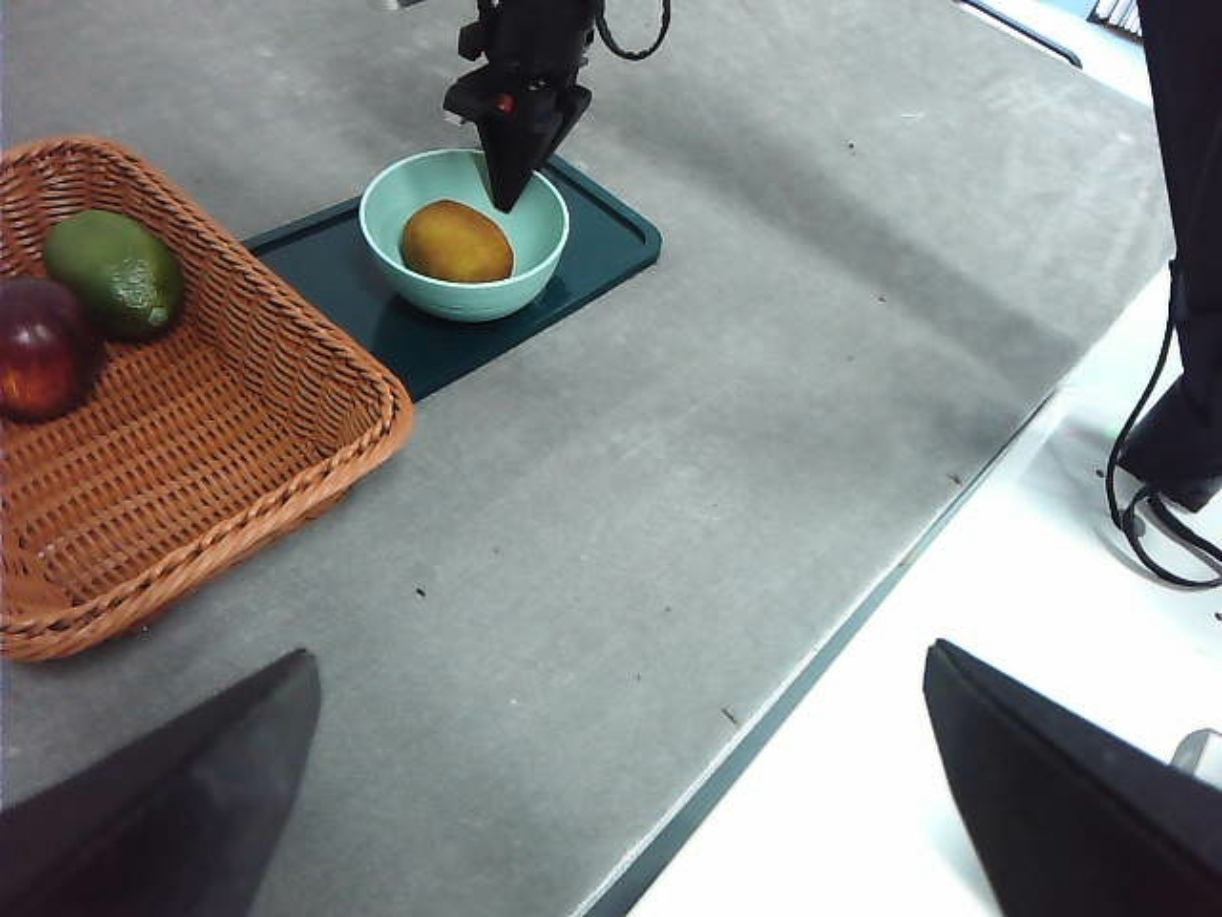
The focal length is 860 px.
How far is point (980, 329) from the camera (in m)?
0.617
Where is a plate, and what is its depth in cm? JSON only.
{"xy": [602, 237], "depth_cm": 60.7}
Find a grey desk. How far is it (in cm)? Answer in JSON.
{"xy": [764, 423], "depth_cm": 52.5}
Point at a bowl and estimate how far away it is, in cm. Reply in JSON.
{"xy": [392, 191], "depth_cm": 52.6}
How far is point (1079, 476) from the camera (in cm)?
53.9
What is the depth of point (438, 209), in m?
0.524
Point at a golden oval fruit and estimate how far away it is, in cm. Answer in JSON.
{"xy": [455, 241], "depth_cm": 51.0}
